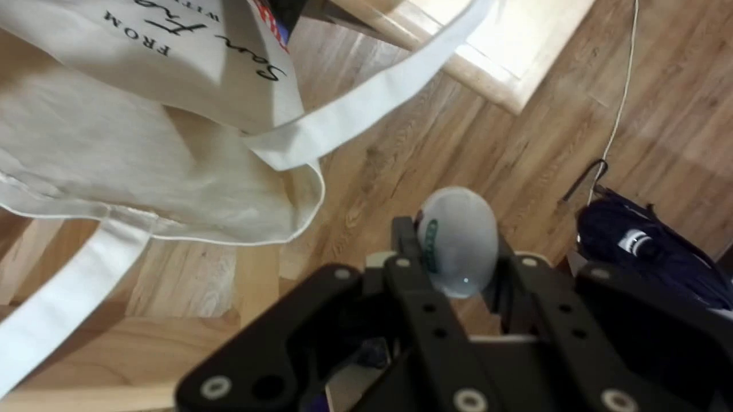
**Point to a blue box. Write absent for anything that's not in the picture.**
absent

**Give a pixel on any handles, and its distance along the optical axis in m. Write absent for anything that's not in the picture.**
(367,111), 0.242 m

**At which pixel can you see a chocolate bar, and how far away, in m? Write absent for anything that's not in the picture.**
absent

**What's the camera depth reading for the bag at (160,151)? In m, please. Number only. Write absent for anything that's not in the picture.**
0.377

